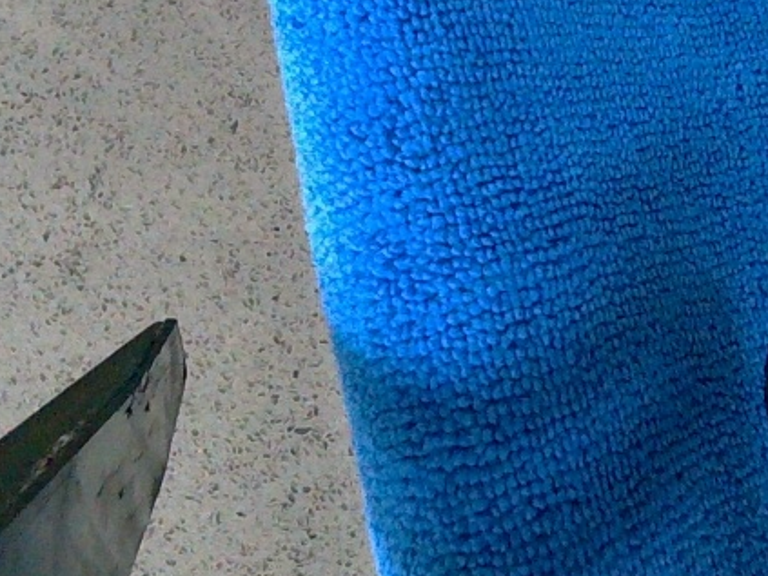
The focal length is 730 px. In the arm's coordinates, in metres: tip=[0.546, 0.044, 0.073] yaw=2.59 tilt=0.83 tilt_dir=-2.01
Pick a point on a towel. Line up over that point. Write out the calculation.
Towel: at (547, 171)
Spot straight below the gripper: (464, 352)
Offset right in the image ≈ 0.011 m
Offset up in the image ≈ 0.023 m
Image right, in the arm's axes = (cos(yaw), sin(yaw)) = (cos(2.59), sin(2.59)) = (-0.852, 0.524)
Image up, in the arm's axes = (-sin(yaw), cos(yaw)) = (-0.524, -0.852)
Move = offset right · image right + offset up · image up = 0.011 · (-0.852, 0.524) + 0.023 · (-0.524, -0.852) = (-0.021, -0.014) m
Goal = tip + move = (0.546, 0.044) + (-0.021, -0.014) = (0.525, 0.030) m
Length of the move = √((-0.021)² + (-0.014)²) = 0.025 m
Lined up already (within 0.02 m)? 0.025 ≥ 0.02, so no
